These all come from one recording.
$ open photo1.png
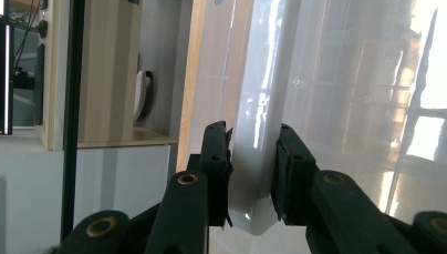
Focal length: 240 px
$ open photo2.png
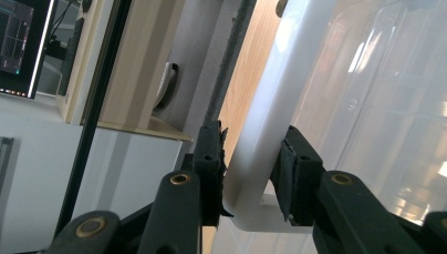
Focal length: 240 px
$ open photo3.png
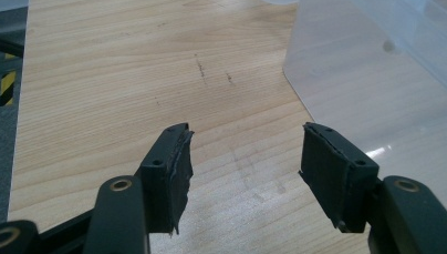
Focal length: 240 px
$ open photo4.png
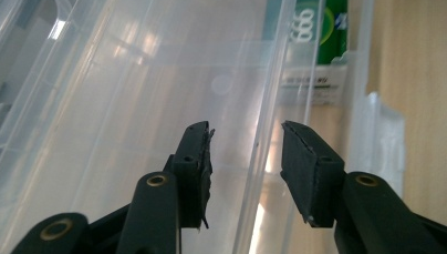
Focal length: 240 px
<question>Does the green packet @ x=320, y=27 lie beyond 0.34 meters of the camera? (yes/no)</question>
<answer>no</answer>
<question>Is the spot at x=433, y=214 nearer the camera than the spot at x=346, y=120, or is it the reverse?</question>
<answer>spot at x=433, y=214</answer>
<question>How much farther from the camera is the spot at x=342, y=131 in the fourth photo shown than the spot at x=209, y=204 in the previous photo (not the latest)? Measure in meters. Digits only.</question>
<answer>0.099</answer>
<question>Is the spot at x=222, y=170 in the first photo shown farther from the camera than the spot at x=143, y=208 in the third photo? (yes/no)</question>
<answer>yes</answer>
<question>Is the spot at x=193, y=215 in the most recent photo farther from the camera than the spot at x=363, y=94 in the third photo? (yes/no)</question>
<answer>no</answer>
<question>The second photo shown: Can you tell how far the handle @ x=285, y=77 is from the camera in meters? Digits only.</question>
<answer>0.088</answer>
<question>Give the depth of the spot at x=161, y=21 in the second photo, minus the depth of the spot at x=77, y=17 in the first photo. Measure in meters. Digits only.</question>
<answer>0.433</answer>
